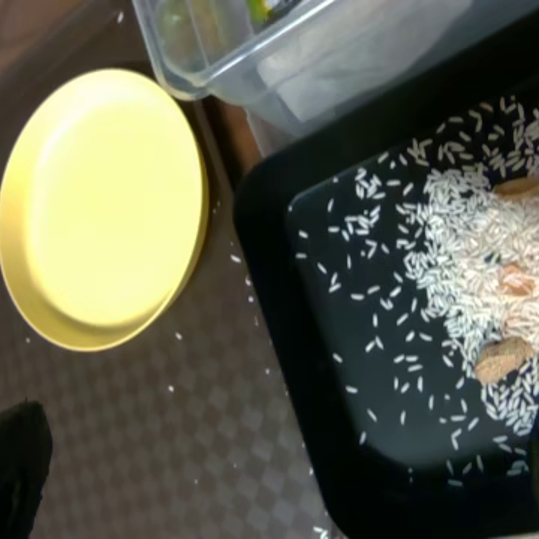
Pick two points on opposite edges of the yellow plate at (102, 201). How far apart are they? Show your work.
Real size ≈ 18.1 cm
Edges: (101, 71), (101, 348)
Size in the image = 348 − 71 = 277 px
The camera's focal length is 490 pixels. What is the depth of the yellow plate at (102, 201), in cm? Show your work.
Depth = focal length × real size ÷ size in the image = 490 × 18.1 ÷ 277 = 32.0 cm
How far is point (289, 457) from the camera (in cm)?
26.4
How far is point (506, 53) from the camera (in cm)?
20.2
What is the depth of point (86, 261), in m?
0.336
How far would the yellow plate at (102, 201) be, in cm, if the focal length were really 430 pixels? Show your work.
Depth = focal length × real size ÷ size in the image = 430 × 18.1 ÷ 277 = 28.1 cm
